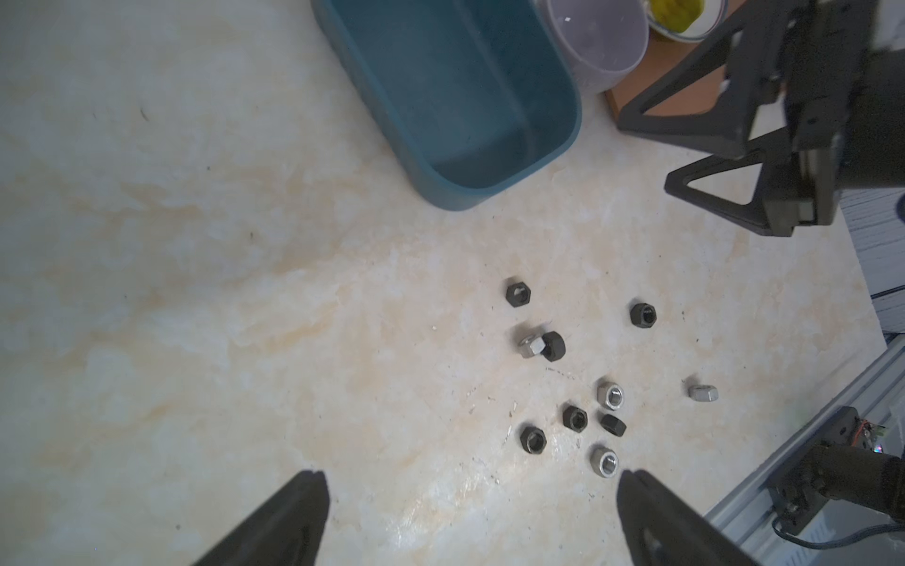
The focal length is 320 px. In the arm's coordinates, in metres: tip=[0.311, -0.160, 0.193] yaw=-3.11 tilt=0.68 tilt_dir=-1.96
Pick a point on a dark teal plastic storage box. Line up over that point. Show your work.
Dark teal plastic storage box: at (457, 71)
Spot straight below the gripper: (395, 393)
Error right in the image ~ 0.051 m
Error up in the image ~ 0.286 m
Image right, in the arm's axes = (cos(yaw), sin(yaw)) = (cos(-3.11), sin(-3.11)) = (-1.000, -0.032)
Image up, in the arm's axes = (-sin(yaw), cos(yaw)) = (0.032, -1.000)
Move = error right * image right + error up * image up = 0.051 * (-1.000, -0.032) + 0.286 * (0.032, -1.000) = (-0.042, -0.288) m
Goal = tip + move = (0.311, -0.160) + (-0.042, -0.288) = (0.269, -0.448) m
Distance to move = sqrt((-0.042)**2 + (-0.288)**2) = 0.291 m
Lined up before the move (within 0.02 m)? 0.291 >= 0.02, so no
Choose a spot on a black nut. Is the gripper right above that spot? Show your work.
Black nut: at (642, 313)
Spot straight below the gripper: (395, 393)
Error right in the image ~ 0.255 m
Error up in the image ~ 0.068 m
Image right, in the arm's axes = (cos(yaw), sin(yaw)) = (cos(-3.11), sin(-3.11)) = (-1.000, -0.032)
Image up, in the arm's axes = (-sin(yaw), cos(yaw)) = (0.032, -1.000)
Move = error right * image right + error up * image up = 0.255 * (-1.000, -0.032) + 0.068 * (0.032, -1.000) = (-0.253, -0.076) m
Goal = tip + move = (0.311, -0.160) + (-0.253, -0.076) = (0.058, -0.236) m
Distance to move = sqrt((-0.253)**2 + (-0.076)**2) = 0.264 m
Lined up (within 0.02 m)? 0.264 >= 0.02, so no
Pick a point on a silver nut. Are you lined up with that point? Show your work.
Silver nut: at (611, 395)
Spot straight below the gripper: (395, 393)
Error right in the image ~ 0.219 m
Error up in the image ~ -0.011 m
Image right, in the arm's axes = (cos(yaw), sin(yaw)) = (cos(-3.11), sin(-3.11)) = (-1.000, -0.032)
Image up, in the arm's axes = (-sin(yaw), cos(yaw)) = (0.032, -1.000)
Move = error right * image right + error up * image up = 0.219 * (-1.000, -0.032) + (-0.011) * (0.032, -1.000) = (-0.219, 0.004) m
Goal = tip + move = (0.311, -0.160) + (-0.219, 0.004) = (0.092, -0.156) m
Distance to move = sqrt((-0.219)**2 + 0.004**2) = 0.219 m
Lined up (within 0.02 m)? 0.219 >= 0.02, so no
